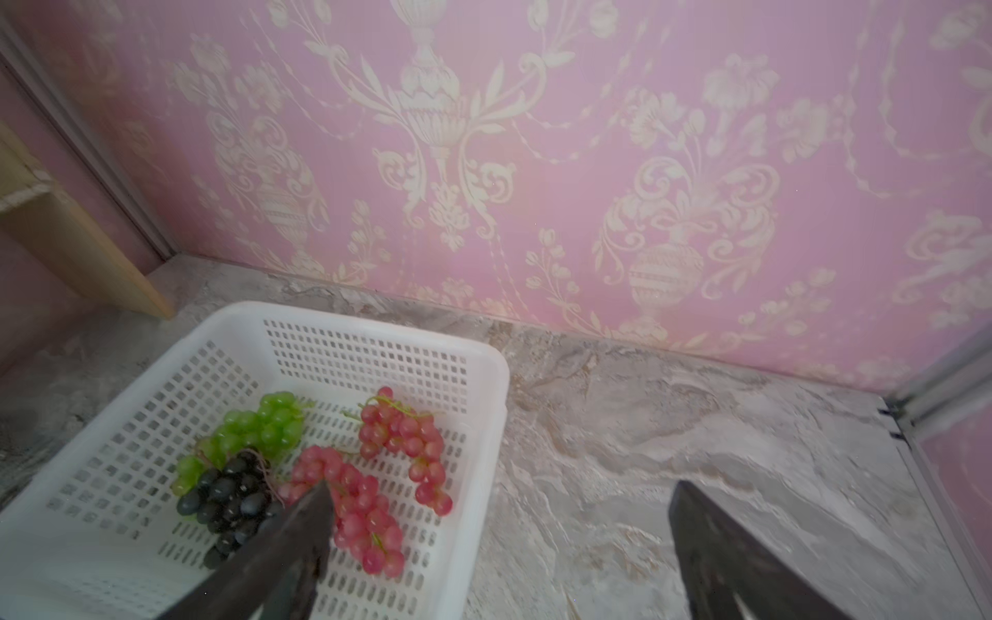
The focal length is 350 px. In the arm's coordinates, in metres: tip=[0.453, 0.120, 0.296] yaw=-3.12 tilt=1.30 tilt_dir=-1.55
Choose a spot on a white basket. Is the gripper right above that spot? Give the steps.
White basket: pixel (101, 554)
Where the gripper would land: below the picture
Gap right in the picture: about -0.345 m
Gap up in the picture: about 0.049 m
Picture right, in the arm's axes = (cos(yaw), sin(yaw)) = (cos(-3.12), sin(-3.12)) = (-1.000, -0.022)
Picture up, in the arm's axes = (-sin(yaw), cos(yaw)) = (0.022, -1.000)
Move = gap right * picture right + gap up * picture up = -0.345 * (-1.000, -0.022) + 0.049 * (0.022, -1.000) = (0.346, -0.041) m
New position = tip + move = (0.453, 0.120) + (0.346, -0.041) = (0.799, 0.079) m
Length of the move = sqrt(0.346^2 + (-0.041)^2) = 0.348 m
Lined up (within 0.02 m)? 0.348 >= 0.02, so no
